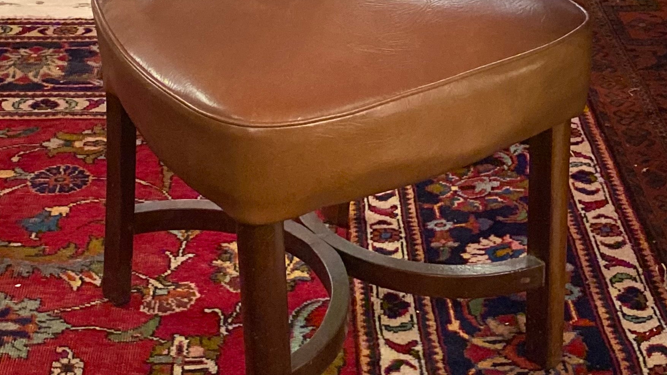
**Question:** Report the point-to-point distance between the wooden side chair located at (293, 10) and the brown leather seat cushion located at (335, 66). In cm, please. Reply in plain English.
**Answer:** About 11 centimetres apart.

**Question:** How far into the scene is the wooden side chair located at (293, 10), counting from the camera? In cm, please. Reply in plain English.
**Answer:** Depth: 183 centimetres.

